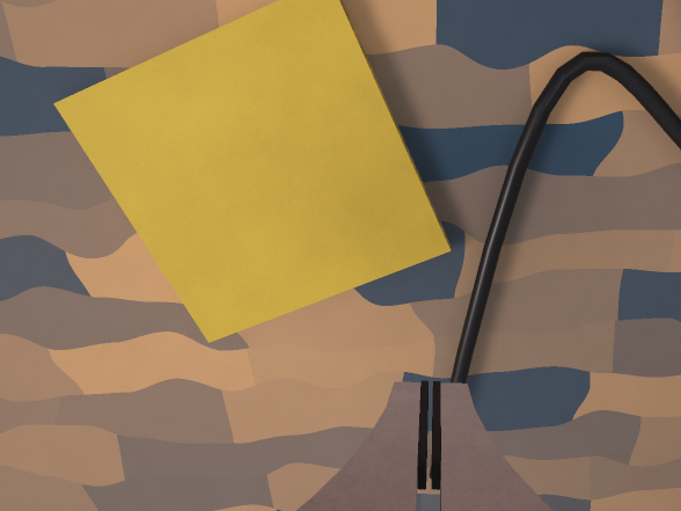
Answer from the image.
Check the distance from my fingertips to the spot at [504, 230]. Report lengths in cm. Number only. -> 8.8
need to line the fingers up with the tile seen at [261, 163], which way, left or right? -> left
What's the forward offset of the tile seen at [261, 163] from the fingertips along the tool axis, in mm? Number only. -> 84
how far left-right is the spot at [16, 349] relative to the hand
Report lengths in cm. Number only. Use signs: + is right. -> -13.7
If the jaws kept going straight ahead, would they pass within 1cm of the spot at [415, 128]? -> No
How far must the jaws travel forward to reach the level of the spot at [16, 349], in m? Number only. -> 0.085
